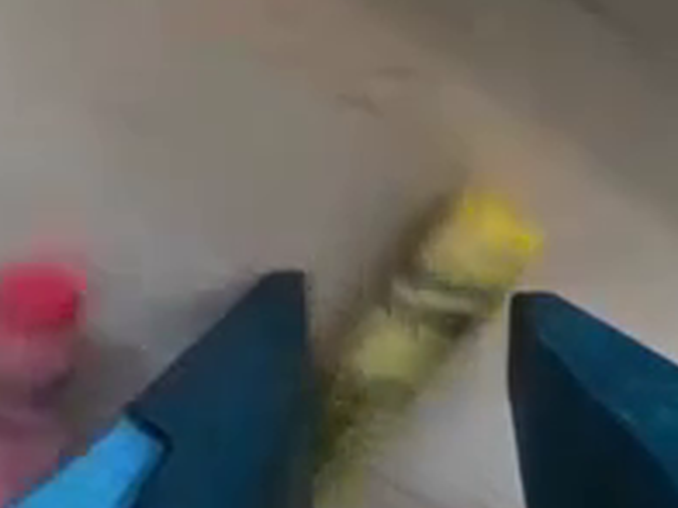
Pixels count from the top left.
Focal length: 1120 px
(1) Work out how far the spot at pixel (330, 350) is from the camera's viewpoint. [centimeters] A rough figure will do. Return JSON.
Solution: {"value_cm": 11}
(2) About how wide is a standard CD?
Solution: About 12 centimetres
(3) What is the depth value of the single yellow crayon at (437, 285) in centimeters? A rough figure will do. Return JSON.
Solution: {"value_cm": 11}
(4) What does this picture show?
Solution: It is a blurry close-up of dark gripper fingers on either side of a yellow stick-shaped object, with a red-tipped object off to the left.
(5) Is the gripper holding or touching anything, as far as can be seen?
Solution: No clear contact; a yellow stick-like object is between its fingers
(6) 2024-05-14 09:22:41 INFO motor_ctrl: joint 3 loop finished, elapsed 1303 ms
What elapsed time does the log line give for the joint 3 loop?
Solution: The log line gives an elapsed time of 1303 ms.
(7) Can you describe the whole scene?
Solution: Two dark blue gripper fingers reach in from the bottom of the view, with a yellow stick-like object between them and a lighter blue piece on the left finger. A pinkish object with a red top is at the left edge. The surface behind them is a plain greyish beige, and the whole picture is blurry.
